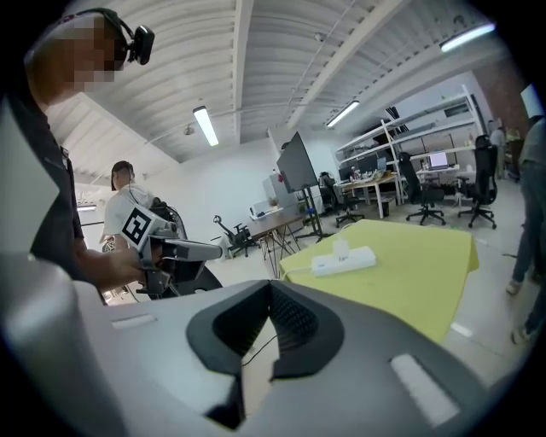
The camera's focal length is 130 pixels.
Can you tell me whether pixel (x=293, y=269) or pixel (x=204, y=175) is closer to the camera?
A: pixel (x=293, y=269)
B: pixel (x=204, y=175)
A
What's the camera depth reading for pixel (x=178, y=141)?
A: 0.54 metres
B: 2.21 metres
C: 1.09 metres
B
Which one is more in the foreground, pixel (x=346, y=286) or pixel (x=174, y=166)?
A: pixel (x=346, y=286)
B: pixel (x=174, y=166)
A
